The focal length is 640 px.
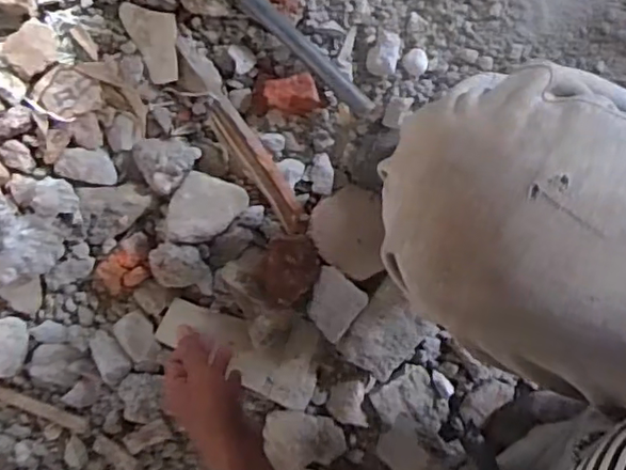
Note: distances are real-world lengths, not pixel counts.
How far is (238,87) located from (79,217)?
8.98 inches

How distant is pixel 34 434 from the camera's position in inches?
29.85

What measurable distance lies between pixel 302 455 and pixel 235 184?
0.32 meters

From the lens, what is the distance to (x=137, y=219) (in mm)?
728

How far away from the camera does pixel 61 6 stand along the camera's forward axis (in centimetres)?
70.7

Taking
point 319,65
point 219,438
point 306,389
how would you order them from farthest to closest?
1. point 306,389
2. point 319,65
3. point 219,438

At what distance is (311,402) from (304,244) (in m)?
0.19

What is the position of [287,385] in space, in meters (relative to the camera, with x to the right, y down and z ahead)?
(-0.030, 0.175, 0.750)

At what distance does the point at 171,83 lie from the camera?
0.71 metres

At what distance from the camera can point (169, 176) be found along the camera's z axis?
715 millimetres

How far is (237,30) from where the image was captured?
0.71 metres

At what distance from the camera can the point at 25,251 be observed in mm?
719

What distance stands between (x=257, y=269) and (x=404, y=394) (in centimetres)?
22.3

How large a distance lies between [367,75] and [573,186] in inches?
18.80

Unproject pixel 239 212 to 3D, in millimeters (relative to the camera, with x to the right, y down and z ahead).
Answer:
(-81, -25, 707)

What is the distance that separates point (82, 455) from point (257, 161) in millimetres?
404

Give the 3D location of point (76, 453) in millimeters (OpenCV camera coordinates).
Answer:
(-280, 258, 760)

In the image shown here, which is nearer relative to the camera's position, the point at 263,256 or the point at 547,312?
the point at 547,312

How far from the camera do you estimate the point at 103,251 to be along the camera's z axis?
0.73 metres

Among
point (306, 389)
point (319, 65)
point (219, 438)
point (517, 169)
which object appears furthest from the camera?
point (306, 389)

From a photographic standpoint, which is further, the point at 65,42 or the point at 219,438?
the point at 65,42

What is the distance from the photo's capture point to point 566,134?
0.913 ft
